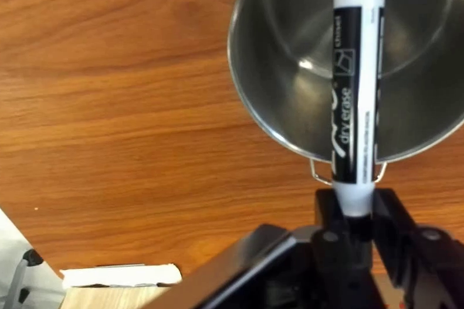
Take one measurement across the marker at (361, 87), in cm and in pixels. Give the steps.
Real size: about 1.5 cm
Opposite edges: (332, 86), (378, 88)
Size in pixels = sqrt((378 - 332)^2 + (88 - 86)^2) = 46 px
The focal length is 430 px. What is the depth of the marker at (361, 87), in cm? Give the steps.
Distance = focal length * real size / size in pixels = 430 * 1.5 / 46 = 14.0 cm
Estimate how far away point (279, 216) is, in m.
0.297
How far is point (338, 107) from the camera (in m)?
0.147
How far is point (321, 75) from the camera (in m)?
0.214
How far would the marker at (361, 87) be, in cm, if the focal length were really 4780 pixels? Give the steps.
Distance = focal length * real size / size in pixels = 4780 * 1.5 / 46 = 155.9 cm
